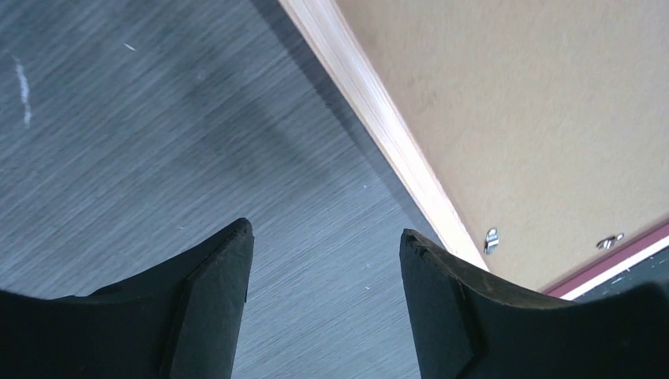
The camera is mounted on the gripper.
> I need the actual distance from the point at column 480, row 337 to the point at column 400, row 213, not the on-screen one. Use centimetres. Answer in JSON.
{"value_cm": 13.3}
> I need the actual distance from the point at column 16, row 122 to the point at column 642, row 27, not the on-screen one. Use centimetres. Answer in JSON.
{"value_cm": 28.3}
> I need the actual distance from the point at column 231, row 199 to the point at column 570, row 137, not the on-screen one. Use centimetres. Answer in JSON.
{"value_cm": 19.8}
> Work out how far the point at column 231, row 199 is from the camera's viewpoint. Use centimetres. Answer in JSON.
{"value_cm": 16.9}
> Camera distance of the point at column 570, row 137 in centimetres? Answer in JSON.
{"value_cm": 20.1}
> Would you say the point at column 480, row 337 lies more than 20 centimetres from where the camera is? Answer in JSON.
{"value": false}
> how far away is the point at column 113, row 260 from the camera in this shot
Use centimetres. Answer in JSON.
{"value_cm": 17.2}
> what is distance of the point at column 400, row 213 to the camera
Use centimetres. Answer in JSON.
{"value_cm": 20.3}
